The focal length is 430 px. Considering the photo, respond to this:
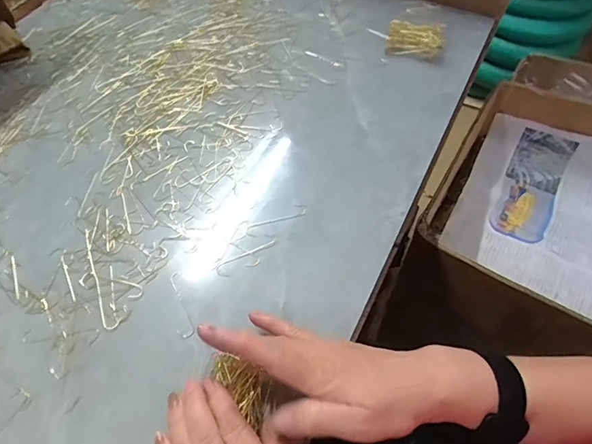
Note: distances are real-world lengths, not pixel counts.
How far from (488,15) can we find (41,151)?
0.650 meters

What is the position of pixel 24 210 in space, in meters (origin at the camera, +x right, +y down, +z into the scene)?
(-0.277, -0.011, 0.442)

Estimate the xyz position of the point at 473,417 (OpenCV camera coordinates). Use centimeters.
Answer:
(12.3, 13.6, 29.4)

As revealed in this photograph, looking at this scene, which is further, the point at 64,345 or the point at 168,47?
the point at 168,47

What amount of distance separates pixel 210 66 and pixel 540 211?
1.776 ft

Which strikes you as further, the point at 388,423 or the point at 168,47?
the point at 168,47

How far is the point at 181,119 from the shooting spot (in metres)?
0.516

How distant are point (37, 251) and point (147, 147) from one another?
0.517ft

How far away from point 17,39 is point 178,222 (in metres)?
0.365

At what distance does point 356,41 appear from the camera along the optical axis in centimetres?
60.3

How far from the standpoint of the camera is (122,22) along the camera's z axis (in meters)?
0.633

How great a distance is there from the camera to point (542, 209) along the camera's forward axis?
2.237 ft

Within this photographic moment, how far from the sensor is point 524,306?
1.604 ft

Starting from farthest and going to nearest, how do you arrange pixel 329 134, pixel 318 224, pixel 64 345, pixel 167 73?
pixel 167 73, pixel 329 134, pixel 318 224, pixel 64 345

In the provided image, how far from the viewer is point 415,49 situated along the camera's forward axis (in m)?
0.575

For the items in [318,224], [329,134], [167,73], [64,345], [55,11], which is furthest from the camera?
[55,11]

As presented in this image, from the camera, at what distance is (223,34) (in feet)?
2.000

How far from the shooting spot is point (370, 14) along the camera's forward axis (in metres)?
0.631

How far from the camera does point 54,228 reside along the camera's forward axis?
16.83 inches

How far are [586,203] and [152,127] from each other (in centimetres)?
66.8

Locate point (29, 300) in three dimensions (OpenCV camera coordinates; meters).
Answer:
(-0.239, 0.071, 0.385)

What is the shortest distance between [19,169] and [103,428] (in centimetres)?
30.4

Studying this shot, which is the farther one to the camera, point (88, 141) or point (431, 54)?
point (431, 54)
